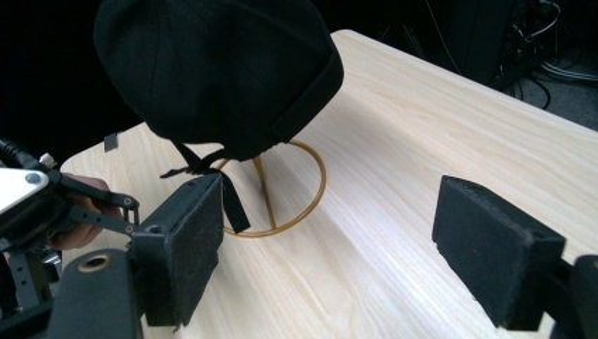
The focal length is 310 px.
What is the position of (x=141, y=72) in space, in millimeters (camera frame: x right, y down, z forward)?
(-110, -68, 214)

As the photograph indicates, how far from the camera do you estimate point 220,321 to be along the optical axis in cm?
28.7

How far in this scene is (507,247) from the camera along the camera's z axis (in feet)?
0.223

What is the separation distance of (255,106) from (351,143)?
8.58 inches

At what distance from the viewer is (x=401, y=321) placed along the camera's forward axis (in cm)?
25.6

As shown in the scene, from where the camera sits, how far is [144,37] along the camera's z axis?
0.675 feet

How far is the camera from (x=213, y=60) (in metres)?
0.199

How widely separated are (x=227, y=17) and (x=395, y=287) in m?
0.255

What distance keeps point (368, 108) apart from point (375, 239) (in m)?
0.220

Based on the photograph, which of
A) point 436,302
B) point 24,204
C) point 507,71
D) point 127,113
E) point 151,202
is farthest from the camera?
point 507,71

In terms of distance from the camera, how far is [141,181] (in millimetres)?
444

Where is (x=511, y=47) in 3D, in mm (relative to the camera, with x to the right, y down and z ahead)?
(871, -499, 1245)

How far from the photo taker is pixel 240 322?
11.14 inches

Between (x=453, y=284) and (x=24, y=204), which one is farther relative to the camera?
(x=453, y=284)

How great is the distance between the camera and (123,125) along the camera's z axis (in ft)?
3.750

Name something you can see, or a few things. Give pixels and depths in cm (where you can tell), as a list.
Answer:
- strap [224,194]
- cap [212,69]: 20.1 cm

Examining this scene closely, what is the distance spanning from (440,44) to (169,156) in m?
1.315

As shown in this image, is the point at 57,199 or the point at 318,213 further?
the point at 318,213
